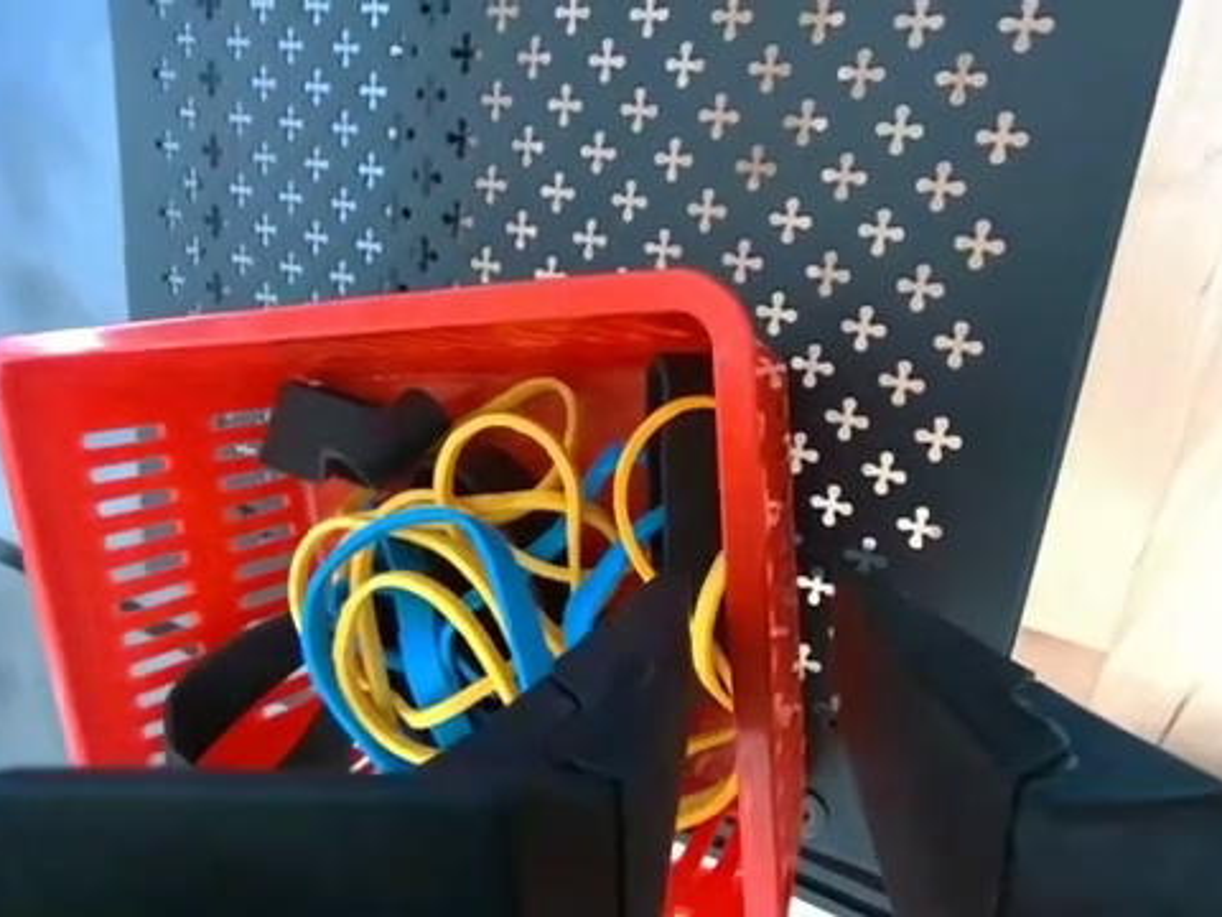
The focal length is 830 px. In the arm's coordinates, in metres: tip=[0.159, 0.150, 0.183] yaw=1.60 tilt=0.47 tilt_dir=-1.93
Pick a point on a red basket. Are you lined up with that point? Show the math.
Red basket: pixel (383, 551)
Going straight down, the gripper lands at: (758, 610)
Offset right in the image ≈ -0.070 m
Offset up in the image ≈ -0.001 m
Image right, in the arm's axes = (cos(yaw), sin(yaw)) = (cos(1.60), sin(1.60)) = (-0.029, 1.000)
Image up, in the arm's axes = (-sin(yaw), cos(yaw)) = (-1.000, -0.029)
Move = offset right × image right + offset up × image up = -0.070 × (-0.029, 1.000) + (-0.001) × (-1.000, -0.029) = (0.003, -0.070) m
New position = tip + move = (0.159, 0.150) + (0.003, -0.070) = (0.162, 0.080) m
Length of the move = √(0.003² + (-0.070)²) = 0.070 m
Lined up (within 0.02 m)? 0.070 ≥ 0.02, so no
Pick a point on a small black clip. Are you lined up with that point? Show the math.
Small black clip: pixel (357, 436)
Going straight down, the gripper lands at: (758, 610)
Offset right in the image ≈ -0.088 m
Offset up in the image ≈ 0.017 m
Image right, in the arm's axes = (cos(yaw), sin(yaw)) = (cos(1.60), sin(1.60)) = (-0.029, 1.000)
Image up, in the arm's axes = (-sin(yaw), cos(yaw)) = (-1.000, -0.029)
Move = offset right × image right + offset up × image up = -0.088 × (-0.029, 1.000) + 0.017 × (-1.000, -0.029) = (-0.014, -0.088) m
New position = tip + move = (0.159, 0.150) + (-0.014, -0.088) = (0.145, 0.062) m
Length of the move = √((-0.014)² + (-0.088)²) = 0.089 m
Lined up (within 0.02 m)? 0.089 ≥ 0.02, so no
